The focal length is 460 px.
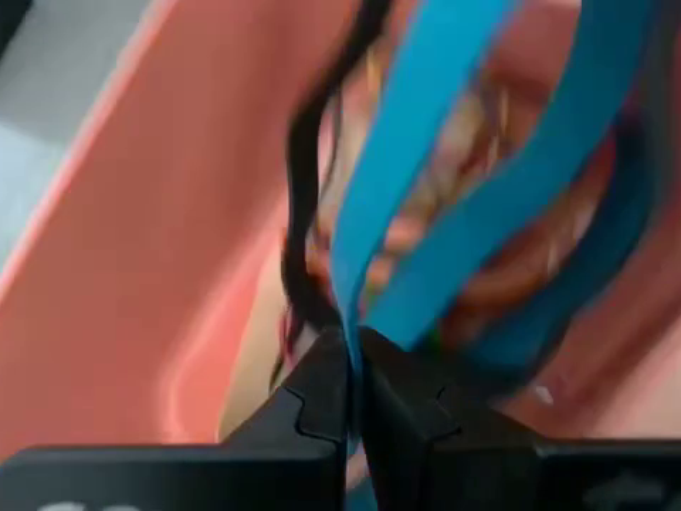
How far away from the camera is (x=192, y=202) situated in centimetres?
15.6

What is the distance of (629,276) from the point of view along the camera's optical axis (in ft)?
0.455

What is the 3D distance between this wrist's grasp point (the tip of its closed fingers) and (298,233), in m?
0.056

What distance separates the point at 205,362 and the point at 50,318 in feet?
0.207

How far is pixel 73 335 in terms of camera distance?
0.147 m

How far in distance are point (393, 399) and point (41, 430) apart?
134mm

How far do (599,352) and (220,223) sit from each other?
0.130 m

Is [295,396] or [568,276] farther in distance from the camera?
[568,276]

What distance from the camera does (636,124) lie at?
136 millimetres

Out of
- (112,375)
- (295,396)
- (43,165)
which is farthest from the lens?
(43,165)

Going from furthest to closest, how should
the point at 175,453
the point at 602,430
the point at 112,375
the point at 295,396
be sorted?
the point at 112,375 > the point at 602,430 > the point at 295,396 > the point at 175,453

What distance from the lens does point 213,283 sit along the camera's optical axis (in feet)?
0.593

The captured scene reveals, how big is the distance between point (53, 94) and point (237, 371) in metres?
1.948

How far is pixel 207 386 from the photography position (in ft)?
0.597

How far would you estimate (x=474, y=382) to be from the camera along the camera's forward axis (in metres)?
0.142

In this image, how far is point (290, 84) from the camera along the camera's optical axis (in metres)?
0.158

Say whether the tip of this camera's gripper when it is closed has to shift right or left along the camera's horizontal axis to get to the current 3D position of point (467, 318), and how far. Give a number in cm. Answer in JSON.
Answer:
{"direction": "right", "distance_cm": 3.9}

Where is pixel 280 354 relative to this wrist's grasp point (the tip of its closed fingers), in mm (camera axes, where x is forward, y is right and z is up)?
(44, -21, -13)

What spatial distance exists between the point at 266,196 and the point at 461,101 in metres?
0.078

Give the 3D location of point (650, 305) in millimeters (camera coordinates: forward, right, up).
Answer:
(135, 86, -14)

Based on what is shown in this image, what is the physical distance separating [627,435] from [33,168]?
197.2 centimetres

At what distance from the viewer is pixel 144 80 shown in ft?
0.413

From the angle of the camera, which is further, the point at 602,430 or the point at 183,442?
the point at 183,442

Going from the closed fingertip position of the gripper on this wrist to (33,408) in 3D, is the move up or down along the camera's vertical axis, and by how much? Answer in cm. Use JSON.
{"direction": "down", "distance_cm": 3.0}

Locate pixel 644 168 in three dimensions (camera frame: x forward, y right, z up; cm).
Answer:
(13.5, 8.4, 2.4)

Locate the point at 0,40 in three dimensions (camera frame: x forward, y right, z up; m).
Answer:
(1.816, -1.438, 0.911)

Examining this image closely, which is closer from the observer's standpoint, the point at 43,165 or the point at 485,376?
the point at 485,376
